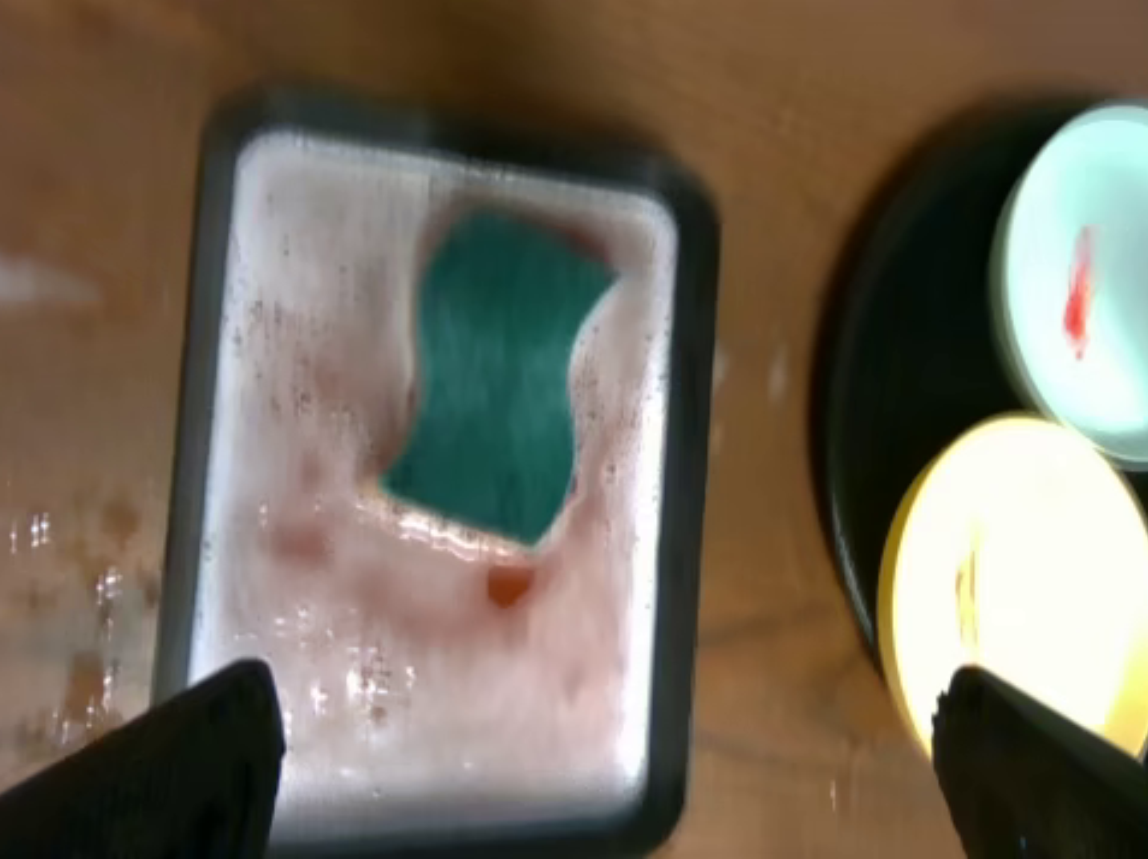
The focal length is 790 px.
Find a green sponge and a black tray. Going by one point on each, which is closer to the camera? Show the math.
Green sponge: at (511, 292), depth ≈ 29.1 cm
Black tray: at (910, 381), depth ≈ 37.9 cm
Comparison: 29.1 < 37.9
Answer: green sponge
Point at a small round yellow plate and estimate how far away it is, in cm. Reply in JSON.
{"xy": [1019, 595], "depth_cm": 39.6}
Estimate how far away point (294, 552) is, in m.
0.283
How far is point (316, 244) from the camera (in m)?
0.289
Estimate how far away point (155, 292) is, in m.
0.279
